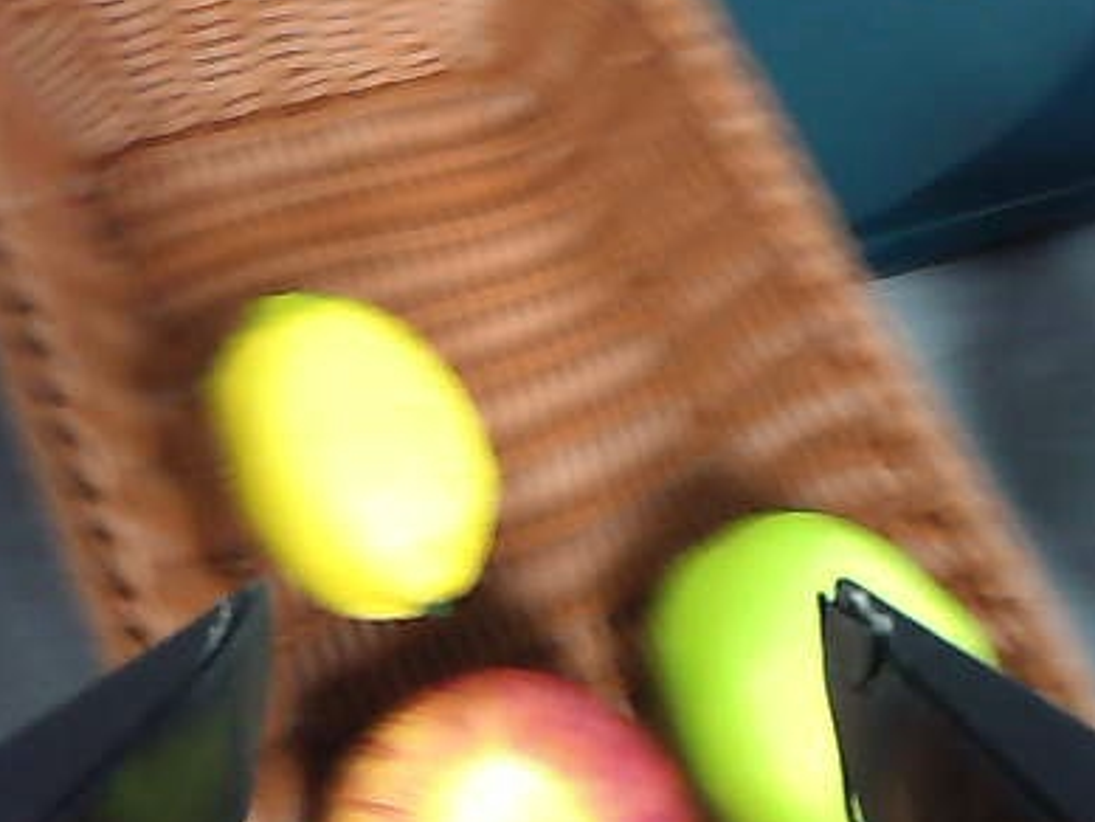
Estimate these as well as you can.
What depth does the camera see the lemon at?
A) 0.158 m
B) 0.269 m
B
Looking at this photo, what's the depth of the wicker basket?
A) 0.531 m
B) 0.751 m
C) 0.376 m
C
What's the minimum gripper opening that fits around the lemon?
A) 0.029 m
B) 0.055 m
B
